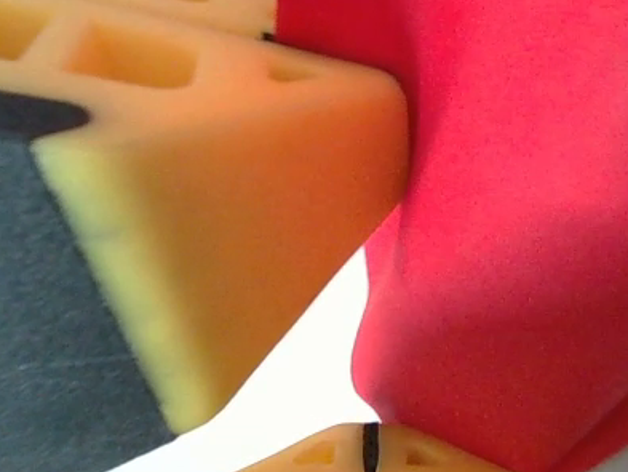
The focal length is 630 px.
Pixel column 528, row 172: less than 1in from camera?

No.

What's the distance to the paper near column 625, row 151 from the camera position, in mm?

51mm.

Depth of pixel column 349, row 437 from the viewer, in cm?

8.5cm.

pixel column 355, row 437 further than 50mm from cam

Yes.

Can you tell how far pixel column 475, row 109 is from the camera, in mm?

64mm.

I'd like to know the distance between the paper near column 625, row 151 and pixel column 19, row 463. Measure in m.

0.064m.

